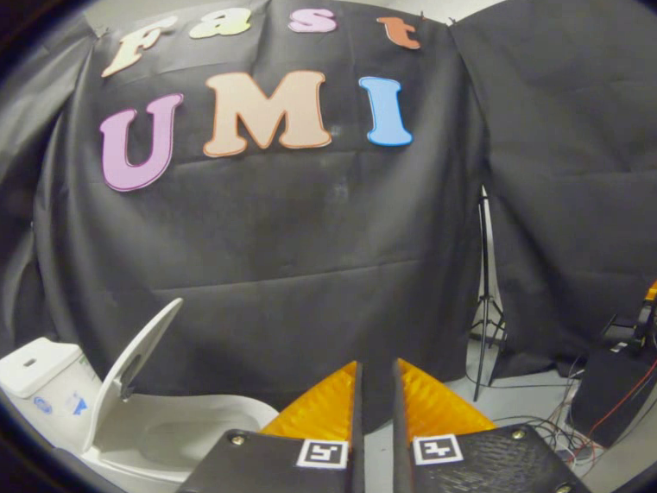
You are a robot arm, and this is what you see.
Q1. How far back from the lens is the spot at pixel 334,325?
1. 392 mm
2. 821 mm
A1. 2

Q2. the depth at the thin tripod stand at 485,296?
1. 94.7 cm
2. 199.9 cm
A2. 1

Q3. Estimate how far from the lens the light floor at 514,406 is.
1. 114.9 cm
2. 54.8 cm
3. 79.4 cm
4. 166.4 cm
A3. 3

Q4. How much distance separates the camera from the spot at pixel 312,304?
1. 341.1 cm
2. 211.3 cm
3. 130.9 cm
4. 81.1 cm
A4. 4

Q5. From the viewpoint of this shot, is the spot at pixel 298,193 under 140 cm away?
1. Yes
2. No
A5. 1

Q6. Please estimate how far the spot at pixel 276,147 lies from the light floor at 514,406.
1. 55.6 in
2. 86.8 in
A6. 1

